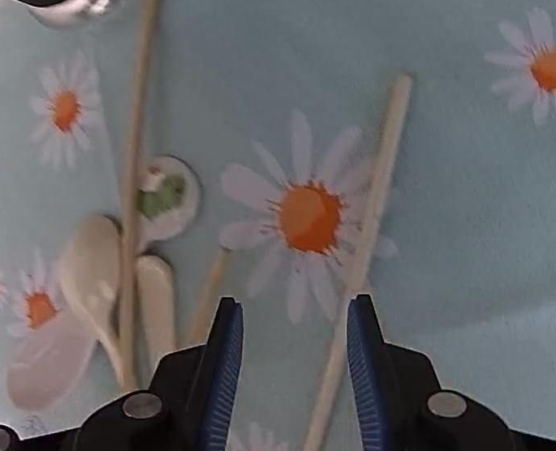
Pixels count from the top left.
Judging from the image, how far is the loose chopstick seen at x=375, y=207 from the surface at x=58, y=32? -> 18 centimeters
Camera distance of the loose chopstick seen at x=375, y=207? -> 16 centimeters
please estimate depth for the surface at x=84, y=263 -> 20 centimeters
